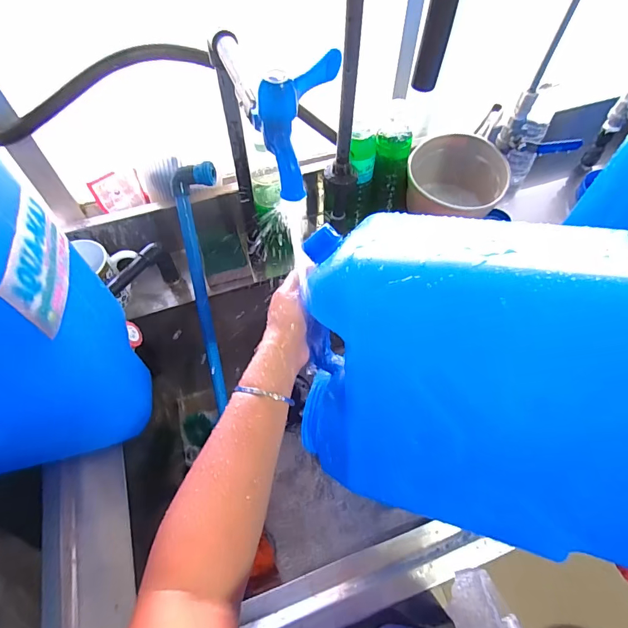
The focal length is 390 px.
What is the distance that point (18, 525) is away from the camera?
527 mm

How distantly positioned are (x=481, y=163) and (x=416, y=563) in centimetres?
63.9

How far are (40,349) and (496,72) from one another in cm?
82.6

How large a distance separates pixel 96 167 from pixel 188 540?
641 millimetres

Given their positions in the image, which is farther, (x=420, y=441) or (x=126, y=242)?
(x=126, y=242)

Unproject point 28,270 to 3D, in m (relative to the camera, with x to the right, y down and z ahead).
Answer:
(-0.223, -0.034, 0.306)

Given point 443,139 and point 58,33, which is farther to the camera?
point 443,139

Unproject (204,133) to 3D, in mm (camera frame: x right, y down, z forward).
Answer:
(-200, -331, 719)

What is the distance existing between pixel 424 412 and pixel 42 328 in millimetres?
329

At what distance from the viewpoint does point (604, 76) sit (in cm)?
70.5

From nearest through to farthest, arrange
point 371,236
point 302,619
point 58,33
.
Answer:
1. point 371,236
2. point 302,619
3. point 58,33

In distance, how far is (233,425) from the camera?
0.353 m

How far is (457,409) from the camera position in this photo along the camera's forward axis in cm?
32.9

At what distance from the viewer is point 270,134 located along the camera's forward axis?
0.298 metres

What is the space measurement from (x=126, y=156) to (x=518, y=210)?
84.3 centimetres

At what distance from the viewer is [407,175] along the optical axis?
67.1 cm

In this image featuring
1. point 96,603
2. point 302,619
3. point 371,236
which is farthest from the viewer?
point 96,603

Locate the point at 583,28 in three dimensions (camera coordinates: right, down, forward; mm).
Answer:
(483, -511, 702)

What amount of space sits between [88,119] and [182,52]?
0.187 metres

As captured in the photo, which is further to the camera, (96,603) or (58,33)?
(58,33)

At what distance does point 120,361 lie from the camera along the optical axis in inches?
18.03

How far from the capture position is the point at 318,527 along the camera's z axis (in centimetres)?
79.3

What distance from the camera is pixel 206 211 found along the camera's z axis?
0.658m
